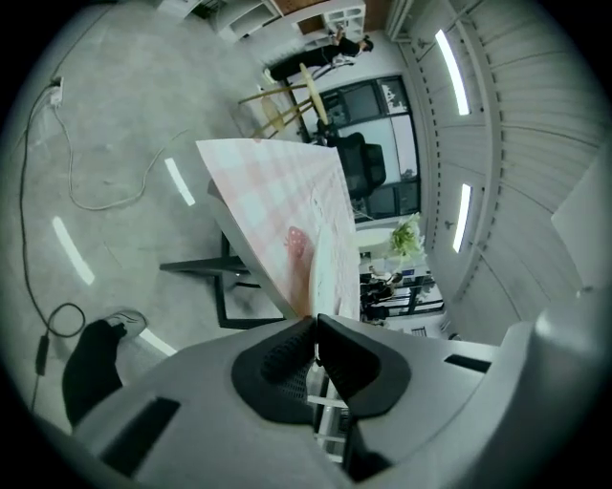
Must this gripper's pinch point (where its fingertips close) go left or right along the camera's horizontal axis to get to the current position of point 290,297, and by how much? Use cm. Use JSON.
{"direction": "left", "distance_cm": 2.7}

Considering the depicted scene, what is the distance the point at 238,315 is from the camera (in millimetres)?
865

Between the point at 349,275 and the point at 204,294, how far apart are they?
2.489ft

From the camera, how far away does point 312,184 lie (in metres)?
0.23

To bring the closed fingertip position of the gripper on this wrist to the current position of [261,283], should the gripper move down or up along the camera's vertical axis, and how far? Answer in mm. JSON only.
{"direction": "up", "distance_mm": 22}

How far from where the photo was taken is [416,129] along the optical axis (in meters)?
2.32

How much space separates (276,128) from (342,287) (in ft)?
4.75

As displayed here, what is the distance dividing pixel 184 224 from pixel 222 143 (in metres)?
0.79

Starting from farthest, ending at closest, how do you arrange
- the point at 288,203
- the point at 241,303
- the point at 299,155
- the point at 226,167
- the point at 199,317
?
the point at 241,303, the point at 199,317, the point at 299,155, the point at 288,203, the point at 226,167

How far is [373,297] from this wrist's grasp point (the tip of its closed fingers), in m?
5.91

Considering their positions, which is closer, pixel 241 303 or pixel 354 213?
pixel 241 303

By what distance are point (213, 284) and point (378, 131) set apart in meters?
4.07

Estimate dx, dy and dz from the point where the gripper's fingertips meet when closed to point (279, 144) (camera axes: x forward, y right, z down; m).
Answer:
(0.033, -0.043, -0.168)

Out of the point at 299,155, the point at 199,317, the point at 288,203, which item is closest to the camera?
the point at 288,203

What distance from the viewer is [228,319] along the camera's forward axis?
0.73m

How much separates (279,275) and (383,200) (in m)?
4.23

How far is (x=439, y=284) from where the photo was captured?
2.90 m

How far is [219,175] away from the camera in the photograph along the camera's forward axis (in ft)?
0.24

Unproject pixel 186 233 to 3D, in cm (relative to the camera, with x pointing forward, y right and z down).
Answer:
(61.6, -64.2, -6.1)

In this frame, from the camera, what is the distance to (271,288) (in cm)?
11.6

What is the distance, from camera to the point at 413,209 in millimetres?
3548

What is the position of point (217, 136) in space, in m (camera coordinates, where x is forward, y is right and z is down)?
(0.782, -0.666, -0.783)

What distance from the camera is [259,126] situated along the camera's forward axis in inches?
48.83

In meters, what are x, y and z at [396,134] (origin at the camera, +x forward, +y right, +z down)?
(2.584, 1.990, -2.594)

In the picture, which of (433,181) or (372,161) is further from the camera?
(433,181)

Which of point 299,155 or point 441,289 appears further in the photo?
point 441,289

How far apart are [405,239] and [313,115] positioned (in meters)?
3.44
